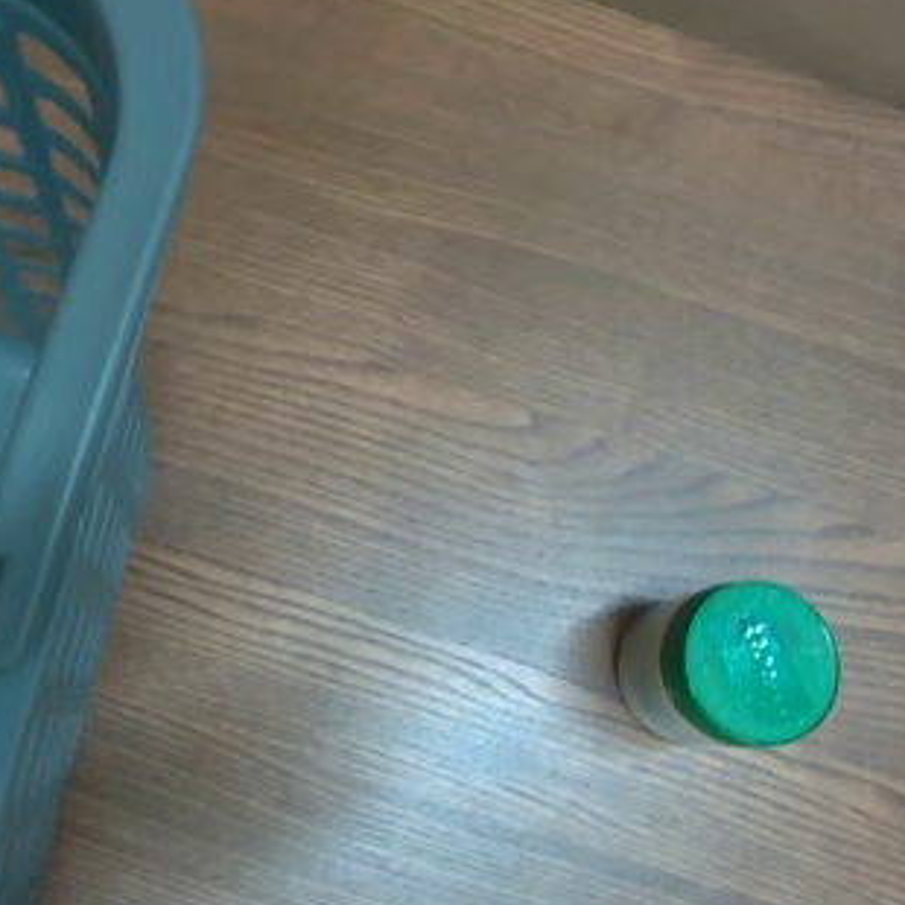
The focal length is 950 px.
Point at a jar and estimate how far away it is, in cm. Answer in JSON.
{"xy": [731, 664], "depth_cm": 37.3}
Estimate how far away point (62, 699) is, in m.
0.333
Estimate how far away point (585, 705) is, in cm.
44.9
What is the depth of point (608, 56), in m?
0.540
